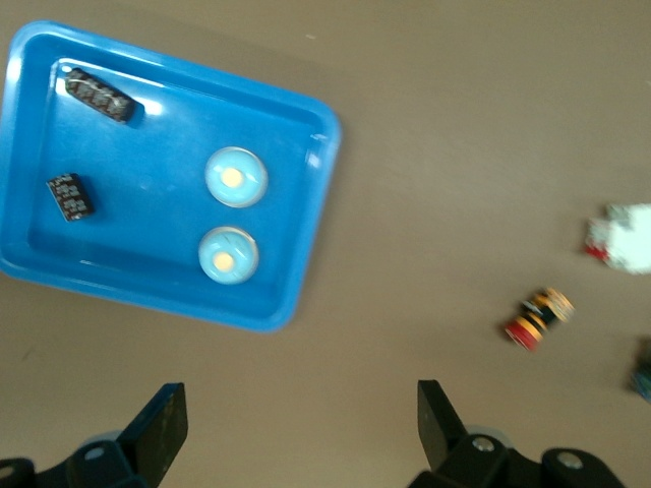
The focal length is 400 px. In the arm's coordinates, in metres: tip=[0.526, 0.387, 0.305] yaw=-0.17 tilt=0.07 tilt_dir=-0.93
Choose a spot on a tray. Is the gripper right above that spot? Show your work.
Tray: pixel (132, 253)
Where the gripper would land: (303, 259)
Offset right in the picture ≈ -0.198 m
Offset up in the picture ≈ 0.006 m
Picture right, in the arm's axes = (cos(yaw), sin(yaw)) = (cos(-0.17), sin(-0.17)) = (0.986, -0.169)
Picture up, in the arm's axes = (-sin(yaw), cos(yaw)) = (0.169, 0.986)
Move = offset right × picture right + offset up × picture up = -0.198 × (0.986, -0.169) + 0.006 × (0.169, 0.986) = (-0.194, 0.039) m
Target = tip + move = (0.526, 0.387) + (-0.194, 0.039) = (0.332, 0.426) m
Length of the move = √((-0.194)² + 0.039²) = 0.198 m
Lined up (within 0.02 m)? 0.198 ≥ 0.02, so no
